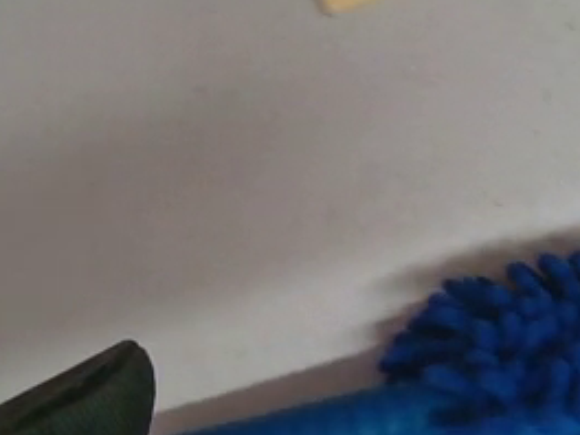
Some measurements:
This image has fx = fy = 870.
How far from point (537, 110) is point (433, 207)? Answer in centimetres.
approx 6.1 centimetres
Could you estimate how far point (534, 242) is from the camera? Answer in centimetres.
Somewhere near 32.5 centimetres.
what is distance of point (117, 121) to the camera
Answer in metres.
Depth: 0.321 metres.
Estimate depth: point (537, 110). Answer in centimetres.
The depth is 33.8 centimetres.
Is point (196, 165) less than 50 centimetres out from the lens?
Yes
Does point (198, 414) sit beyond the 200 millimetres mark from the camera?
Yes
